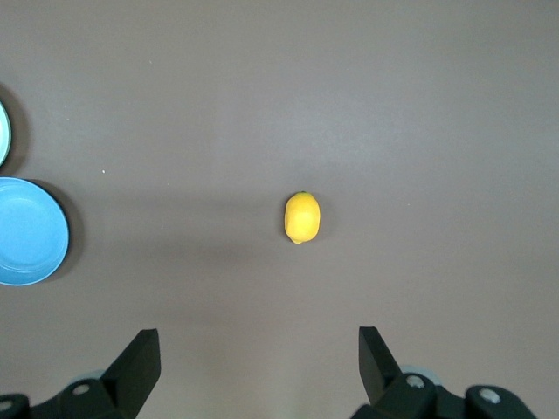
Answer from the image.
**From this vantage point, how far off is the blue plate @ 26,231?**
61.0 cm

**Tell me how far into the scene pixel 217,83 sits, measured from the camera.**
58.3 cm

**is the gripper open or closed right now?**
it's open

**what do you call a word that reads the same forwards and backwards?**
it's called a palindrome, like 'level'.

**Distance of pixel 490,44 relative to the blue plate @ 26,231?**
88.6 cm

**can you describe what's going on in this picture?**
a plain grey surface is seen from above, with a small yellow lemon near the middle. two round blue dishes are partly cut off at the left edge, one a deeper blue and the other a lighter turquoise. two black gripper fingers poke in from the bottom.

